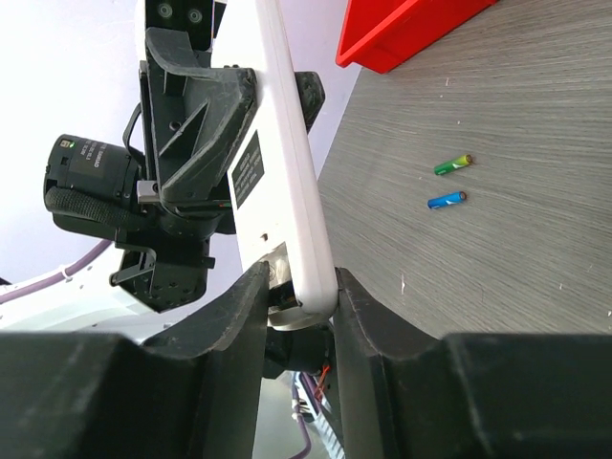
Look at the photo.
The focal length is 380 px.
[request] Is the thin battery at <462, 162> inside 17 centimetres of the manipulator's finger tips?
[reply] No.
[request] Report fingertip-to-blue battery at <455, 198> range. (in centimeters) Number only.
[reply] 26.8
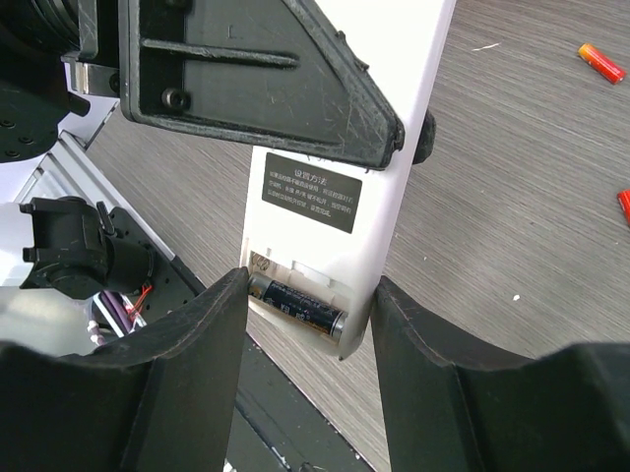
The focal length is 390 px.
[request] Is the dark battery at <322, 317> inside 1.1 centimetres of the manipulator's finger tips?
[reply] No.
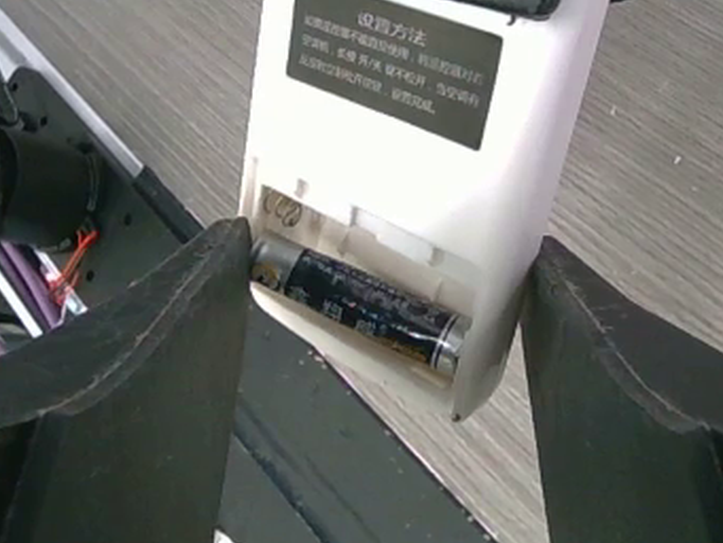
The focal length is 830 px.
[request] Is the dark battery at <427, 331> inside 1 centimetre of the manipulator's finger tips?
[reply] No.
